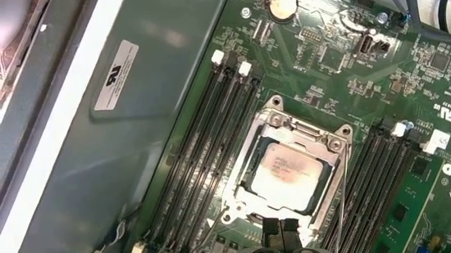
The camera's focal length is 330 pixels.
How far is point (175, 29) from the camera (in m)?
0.173
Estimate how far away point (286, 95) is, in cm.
24.1
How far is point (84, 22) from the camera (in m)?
0.093
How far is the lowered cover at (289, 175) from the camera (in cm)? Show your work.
True size ~ 7.7 cm
Endpoints: (238, 154), (335, 194)
Size in pixels = sqrt((335 - 238)**2 + (194 - 154)**2) = 105 px
Distance from the camera = focal length * true size / size in pixels = 330 * 7.7 / 105 = 24.2 cm
